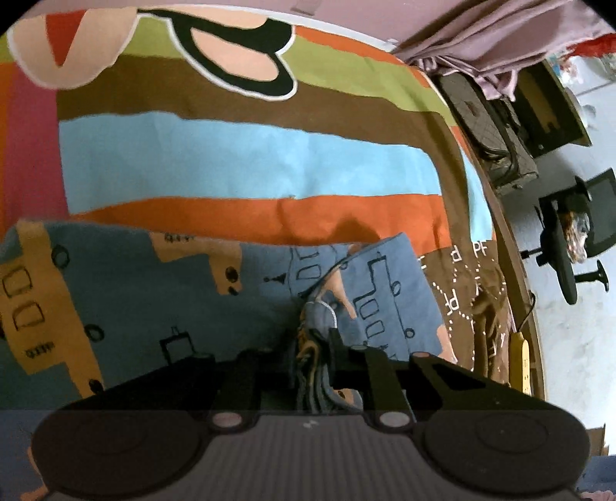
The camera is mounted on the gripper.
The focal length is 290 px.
1. The spot at (x=333, y=221) is how far from the camera?
222 millimetres or so.
2. Farther one, the spot at (x=329, y=191) or the spot at (x=247, y=121)?
The spot at (x=329, y=191), I'd say.
3. Which sits closer to the camera, the spot at (x=218, y=149) or the spot at (x=301, y=434), in this frame?
The spot at (x=301, y=434), I think.
4. Let me know the depth of the spot at (x=320, y=286).
Estimated at 173 millimetres.
5. Estimate depth: the spot at (x=291, y=130).
Somewhere near 215 millimetres.
